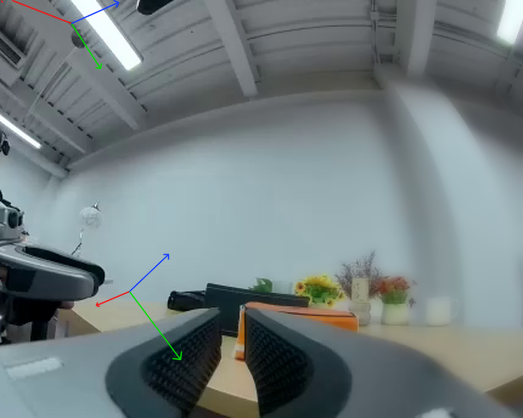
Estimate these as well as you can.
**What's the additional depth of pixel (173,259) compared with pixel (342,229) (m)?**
0.18 m

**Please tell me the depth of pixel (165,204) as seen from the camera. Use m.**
1.60 m

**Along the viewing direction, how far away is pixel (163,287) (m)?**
1.25 m

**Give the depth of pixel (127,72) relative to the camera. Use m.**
1.66 m

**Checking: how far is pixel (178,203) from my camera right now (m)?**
1.56 m

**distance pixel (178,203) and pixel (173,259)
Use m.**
0.52 m

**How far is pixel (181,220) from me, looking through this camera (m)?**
1.48 m

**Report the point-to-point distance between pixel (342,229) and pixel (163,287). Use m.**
1.39 m

